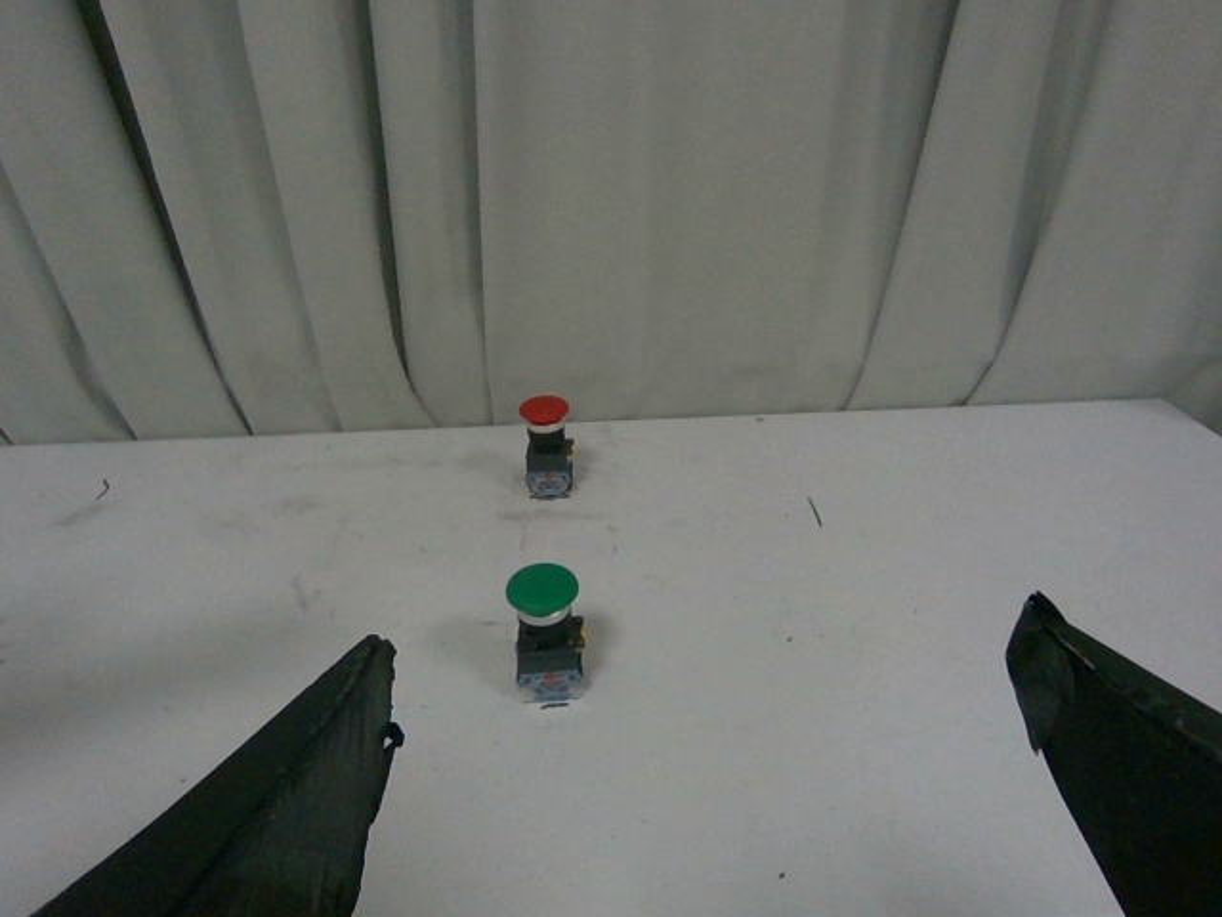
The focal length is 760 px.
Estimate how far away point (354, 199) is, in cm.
57.3
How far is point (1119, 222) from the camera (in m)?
0.608
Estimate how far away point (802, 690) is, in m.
0.432
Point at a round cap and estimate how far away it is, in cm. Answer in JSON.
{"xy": [541, 591], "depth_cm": 39.3}
